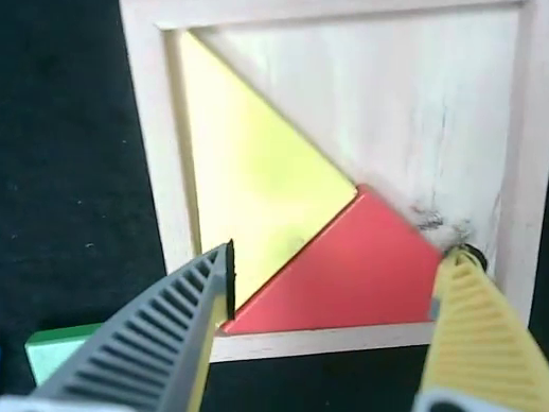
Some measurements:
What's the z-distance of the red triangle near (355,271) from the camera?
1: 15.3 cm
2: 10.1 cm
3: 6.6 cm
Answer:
1
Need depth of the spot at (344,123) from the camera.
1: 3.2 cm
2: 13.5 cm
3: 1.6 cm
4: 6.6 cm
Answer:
2
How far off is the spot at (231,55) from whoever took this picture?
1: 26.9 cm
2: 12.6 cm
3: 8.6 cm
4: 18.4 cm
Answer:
2
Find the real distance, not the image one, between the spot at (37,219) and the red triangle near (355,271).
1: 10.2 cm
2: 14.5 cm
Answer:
1
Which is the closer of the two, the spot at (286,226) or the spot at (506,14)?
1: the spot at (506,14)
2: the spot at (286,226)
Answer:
1
